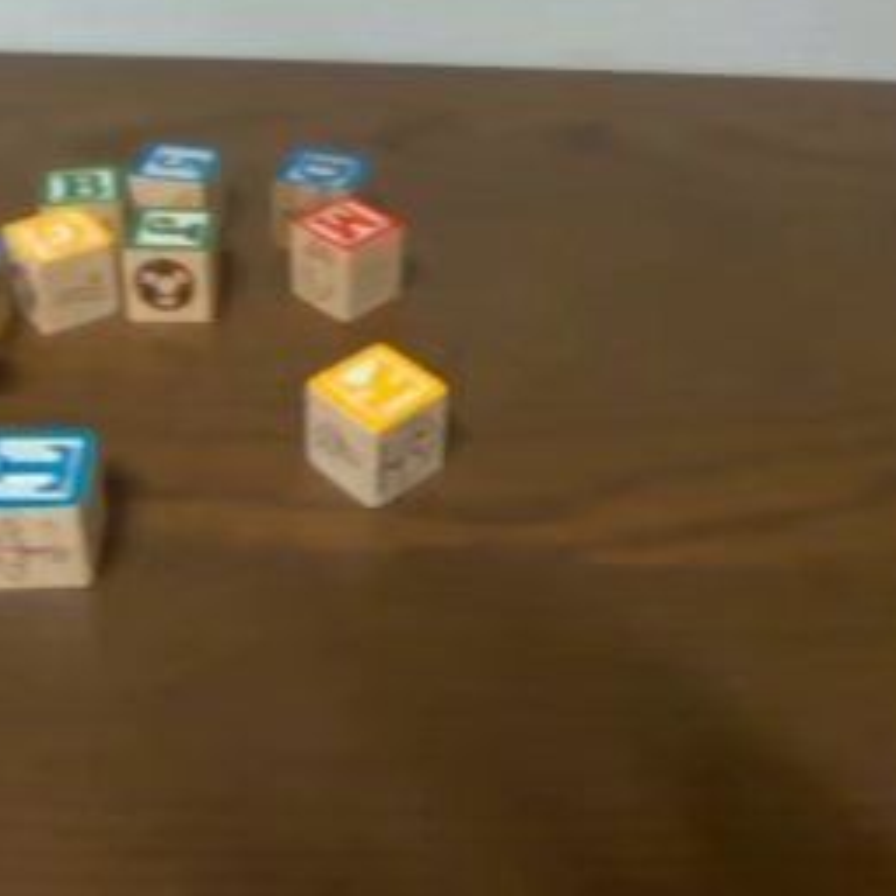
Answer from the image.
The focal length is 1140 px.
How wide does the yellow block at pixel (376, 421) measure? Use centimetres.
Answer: 4.1 centimetres.
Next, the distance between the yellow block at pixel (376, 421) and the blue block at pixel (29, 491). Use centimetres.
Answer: 9.5 centimetres.
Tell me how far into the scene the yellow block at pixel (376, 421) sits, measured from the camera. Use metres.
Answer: 0.320 metres.
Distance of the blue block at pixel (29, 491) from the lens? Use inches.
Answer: 11.4 inches.
